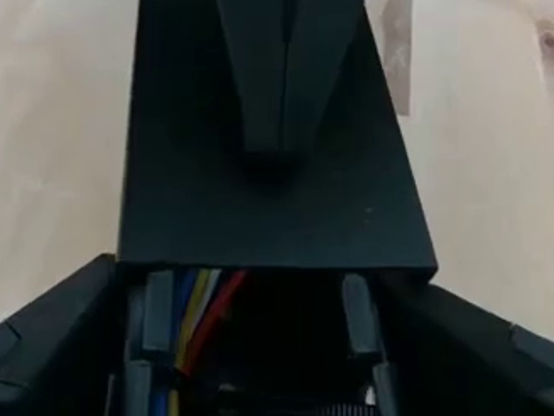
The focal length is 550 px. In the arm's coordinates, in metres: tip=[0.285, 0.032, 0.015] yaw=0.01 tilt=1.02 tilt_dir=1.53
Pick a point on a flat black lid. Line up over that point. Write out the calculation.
Flat black lid: at (269, 202)
Where the gripper would land: (247, 285)
Error right in the picture ≈ 0.001 m
Error up in the picture ≈ 0.004 m
Picture right, in the arm's axes = (cos(yaw), sin(yaw)) = (cos(0.01), sin(0.01)) = (1.000, 0.010)
Picture up, in the arm's axes = (-sin(yaw), cos(yaw)) = (-0.010, 1.000)
Move = error right × picture right + error up × picture up = 0.001 × (1.000, 0.010) + 0.004 × (-0.010, 1.000) = (0.001, 0.004) m
New position = tip + move = (0.285, 0.032) + (0.001, 0.004) = (0.286, 0.036) m
Distance to move = √(0.001² + 0.004²) = 0.004 m
Lined up before the move (within 0.02 m)? 0.004 < 0.02, so yes
